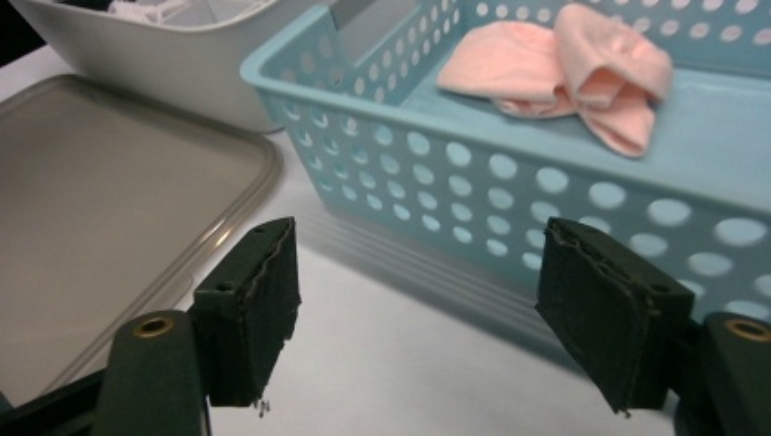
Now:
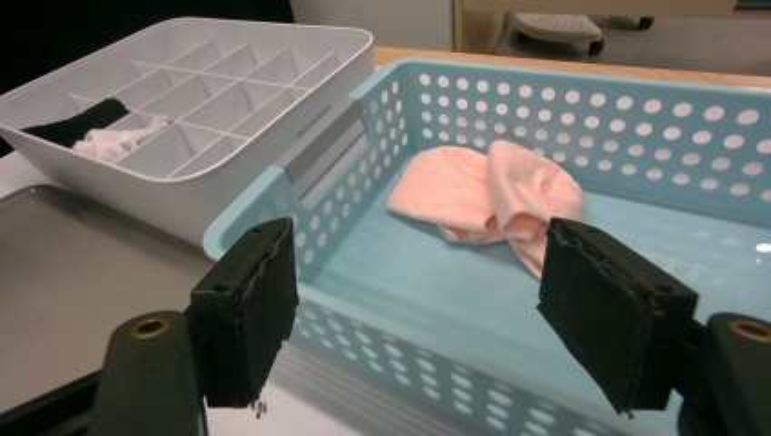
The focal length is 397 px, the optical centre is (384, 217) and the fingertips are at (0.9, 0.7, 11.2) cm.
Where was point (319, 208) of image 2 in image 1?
[364, 69]
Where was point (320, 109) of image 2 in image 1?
out of view
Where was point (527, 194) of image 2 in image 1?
[607, 53]
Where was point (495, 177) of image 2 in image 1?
[568, 36]
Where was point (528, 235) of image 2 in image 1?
[606, 98]
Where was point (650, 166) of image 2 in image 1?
[758, 27]
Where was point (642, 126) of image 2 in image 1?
out of view
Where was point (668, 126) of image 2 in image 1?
out of view
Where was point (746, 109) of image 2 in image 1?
out of view
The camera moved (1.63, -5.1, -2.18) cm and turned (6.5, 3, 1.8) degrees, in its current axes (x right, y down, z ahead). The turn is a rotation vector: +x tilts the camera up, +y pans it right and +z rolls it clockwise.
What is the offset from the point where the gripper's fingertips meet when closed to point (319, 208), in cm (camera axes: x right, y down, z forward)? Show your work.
Match in image 1: (364, 69)
Lens distortion: small
Without the rotation = (364, 69) rotated by (-6.5, -3, -1.8) degrees = (340, 119)
Disparity in y = 119 - 208 = -89 px
Pixels from centre = 119 - 217 = -98 px
Depth = (focal length * move down - pixels from centre * move ahead) / disparity = (397 * (-5.1) - (-98) * (-2.18)) / (-89) = (-2024.7 - 213.64) / (-89) = -2238.34 / (-89) = 25.1 cm
Right of the camera = (x - centre x) * depth / focal length = (319 - 384) * 25.1 / 397 = -4.1 cm
Down from the camera = (y - centre y) * depth / focal length = (208 - 217) * 25.1 / 397 = -0.6 cm
From the fingertips = (right, down, depth) - fingertips = (-4.1, -0.6, 25.1) - (0.9, 0.7, 11.2) = (-5.0, -1.3, 13.9) cm
Between the fingers? no
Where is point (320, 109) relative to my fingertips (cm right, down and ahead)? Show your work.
Match in image 1: out of view, so can't triangulate
Depth ≈ 30.7 cm
Right of the camera = (x - centre x) * depth / focal length = (320 - 384) * 30.7 / 397 = -4.9 cm
Down from the camera = (y - centre y) * depth / focal length = (109 - 217) * 30.7 / 397 = -8.4 cm
From the fingertips = (right, down, depth) - fingertips = (-4.9, -8.4, 30.7) - (0.9, 0.7, 11.2) = (-5.8, -9.1, 19.5) cm
Between the fingers? no
